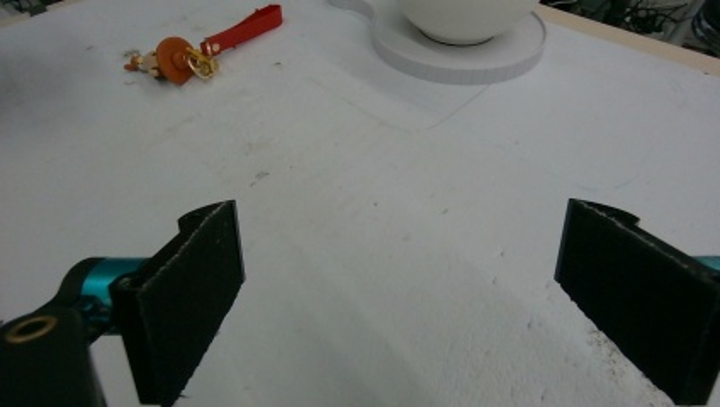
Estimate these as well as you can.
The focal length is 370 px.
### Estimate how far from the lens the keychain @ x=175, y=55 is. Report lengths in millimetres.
Looks like 316 millimetres.

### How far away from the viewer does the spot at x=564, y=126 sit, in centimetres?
28.3 centimetres, roughly.

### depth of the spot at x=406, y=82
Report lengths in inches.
Roughly 12.8 inches.

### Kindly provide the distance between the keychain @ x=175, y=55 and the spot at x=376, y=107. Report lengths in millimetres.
I'd say 179 millimetres.

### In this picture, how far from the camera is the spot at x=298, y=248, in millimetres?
216 millimetres, roughly.

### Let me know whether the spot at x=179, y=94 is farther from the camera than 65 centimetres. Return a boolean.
False

